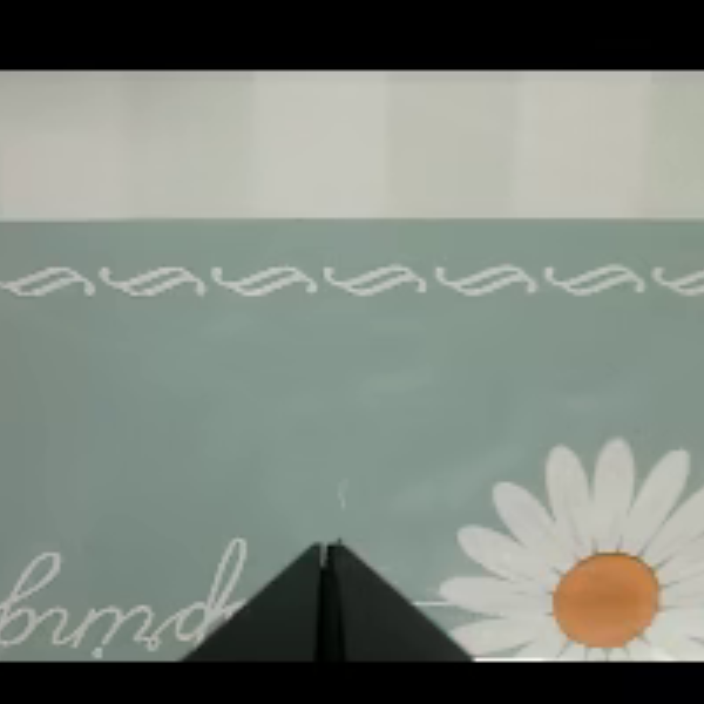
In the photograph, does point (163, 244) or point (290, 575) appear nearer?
point (290, 575)

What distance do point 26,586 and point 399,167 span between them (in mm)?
198

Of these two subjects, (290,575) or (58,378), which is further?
(58,378)

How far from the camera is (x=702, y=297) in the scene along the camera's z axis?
0.915 feet

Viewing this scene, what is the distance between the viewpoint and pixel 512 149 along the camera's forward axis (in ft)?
0.870

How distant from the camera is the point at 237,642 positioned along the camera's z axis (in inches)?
5.26

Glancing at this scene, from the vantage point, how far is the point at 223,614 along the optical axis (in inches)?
11.50

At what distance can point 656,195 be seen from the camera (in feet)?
0.890

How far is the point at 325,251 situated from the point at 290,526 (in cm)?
9.8

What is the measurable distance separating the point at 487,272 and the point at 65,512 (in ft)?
0.555

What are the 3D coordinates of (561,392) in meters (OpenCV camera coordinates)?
(0.072, 0.014, 0.283)

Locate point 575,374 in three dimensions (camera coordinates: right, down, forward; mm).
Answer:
(77, 8, 282)

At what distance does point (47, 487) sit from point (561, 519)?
0.184 m

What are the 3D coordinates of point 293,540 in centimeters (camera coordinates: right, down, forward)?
(-2.1, 6.8, 28.8)

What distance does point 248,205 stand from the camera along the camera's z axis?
0.263m

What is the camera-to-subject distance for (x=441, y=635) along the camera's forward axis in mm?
139

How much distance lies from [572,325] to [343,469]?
0.093 meters

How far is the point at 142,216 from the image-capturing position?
26.1 centimetres

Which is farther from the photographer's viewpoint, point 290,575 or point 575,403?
point 575,403

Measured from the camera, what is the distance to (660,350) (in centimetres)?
28.2

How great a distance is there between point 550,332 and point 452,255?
0.043 m
